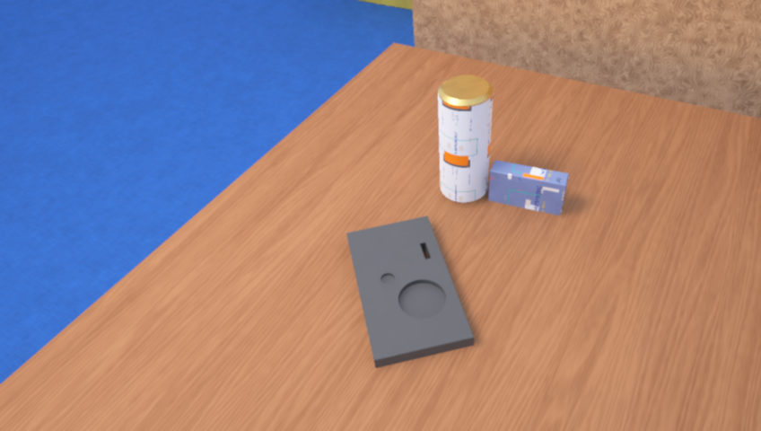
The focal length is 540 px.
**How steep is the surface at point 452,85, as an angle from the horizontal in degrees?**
0

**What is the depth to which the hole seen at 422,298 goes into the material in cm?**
0.5

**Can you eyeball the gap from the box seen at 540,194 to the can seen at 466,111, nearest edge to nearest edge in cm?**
0.5

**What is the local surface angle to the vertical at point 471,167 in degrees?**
0

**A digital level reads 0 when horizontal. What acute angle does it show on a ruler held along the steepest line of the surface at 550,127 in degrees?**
0

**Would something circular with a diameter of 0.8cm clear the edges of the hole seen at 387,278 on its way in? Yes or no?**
Yes

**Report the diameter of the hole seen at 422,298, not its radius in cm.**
4.4

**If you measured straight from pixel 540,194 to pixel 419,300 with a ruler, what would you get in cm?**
17.6

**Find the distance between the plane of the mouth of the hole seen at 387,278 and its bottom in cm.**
0.3

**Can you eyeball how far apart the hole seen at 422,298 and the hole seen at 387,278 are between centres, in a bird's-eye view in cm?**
4.1

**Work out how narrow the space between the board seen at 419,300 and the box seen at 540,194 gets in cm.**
7.5

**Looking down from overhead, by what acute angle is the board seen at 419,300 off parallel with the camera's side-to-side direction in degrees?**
79

